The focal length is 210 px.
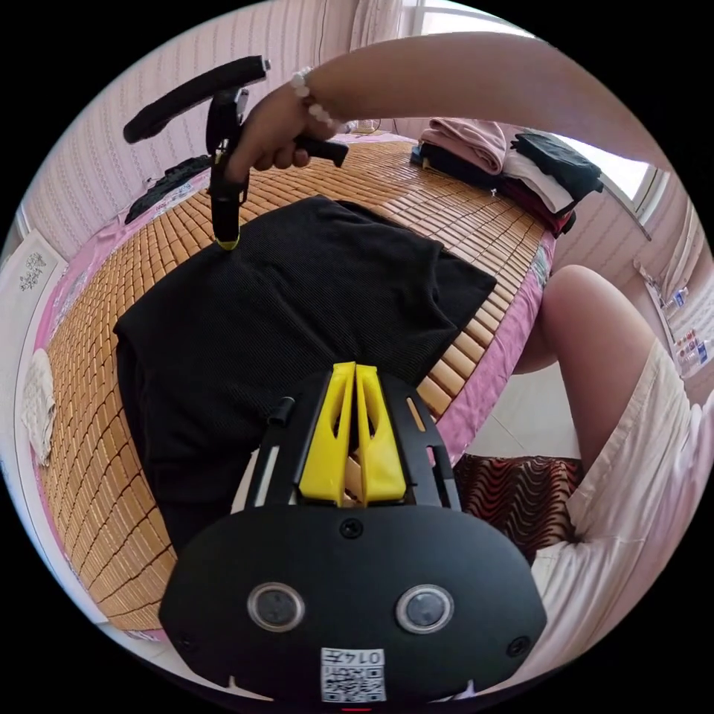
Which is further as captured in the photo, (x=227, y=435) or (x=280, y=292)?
(x=280, y=292)

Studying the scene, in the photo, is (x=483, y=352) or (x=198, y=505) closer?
(x=198, y=505)

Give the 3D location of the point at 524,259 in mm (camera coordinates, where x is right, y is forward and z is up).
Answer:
(401, 377, 255)

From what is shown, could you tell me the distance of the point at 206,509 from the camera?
15.2 cm

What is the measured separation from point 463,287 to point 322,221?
10.43 inches

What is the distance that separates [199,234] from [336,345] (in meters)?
0.468

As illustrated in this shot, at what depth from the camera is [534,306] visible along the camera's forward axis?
0.351 m

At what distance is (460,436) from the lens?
0.758ft

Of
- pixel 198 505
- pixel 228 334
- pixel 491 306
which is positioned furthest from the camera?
pixel 491 306

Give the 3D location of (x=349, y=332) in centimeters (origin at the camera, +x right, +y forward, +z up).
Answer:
(-1.3, 25.0, 3.7)

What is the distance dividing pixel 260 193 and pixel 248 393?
1.948 feet

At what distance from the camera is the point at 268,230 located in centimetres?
30.0

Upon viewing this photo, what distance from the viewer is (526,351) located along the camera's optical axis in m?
0.471

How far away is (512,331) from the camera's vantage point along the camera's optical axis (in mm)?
297

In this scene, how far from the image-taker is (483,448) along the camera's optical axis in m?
0.836

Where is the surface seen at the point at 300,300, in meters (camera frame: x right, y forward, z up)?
(-0.077, 0.256, 0.082)

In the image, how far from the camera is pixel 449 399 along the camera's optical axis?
0.230 m

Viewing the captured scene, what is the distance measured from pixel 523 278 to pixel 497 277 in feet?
0.284

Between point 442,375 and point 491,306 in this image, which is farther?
point 491,306

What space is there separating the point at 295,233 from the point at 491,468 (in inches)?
23.09

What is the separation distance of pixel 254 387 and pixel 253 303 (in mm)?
115

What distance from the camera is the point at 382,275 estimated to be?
0.902ft

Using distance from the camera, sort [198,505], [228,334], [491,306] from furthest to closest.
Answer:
[491,306], [228,334], [198,505]
